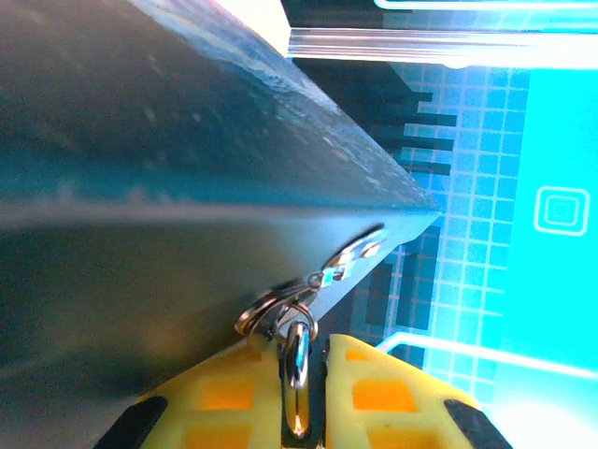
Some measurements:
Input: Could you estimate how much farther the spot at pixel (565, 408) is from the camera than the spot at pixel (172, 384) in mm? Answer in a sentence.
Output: The gap is 485mm.
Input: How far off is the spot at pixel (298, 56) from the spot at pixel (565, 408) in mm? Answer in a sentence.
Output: My estimate is 734mm.
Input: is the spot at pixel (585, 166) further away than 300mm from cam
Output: Yes
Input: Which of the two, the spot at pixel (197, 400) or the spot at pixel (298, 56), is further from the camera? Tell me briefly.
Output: The spot at pixel (298, 56), I'd say.
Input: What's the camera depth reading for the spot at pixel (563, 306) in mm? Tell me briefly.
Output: About 565mm.
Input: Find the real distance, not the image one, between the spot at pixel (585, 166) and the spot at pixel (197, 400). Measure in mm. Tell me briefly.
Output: Best guess: 711mm.
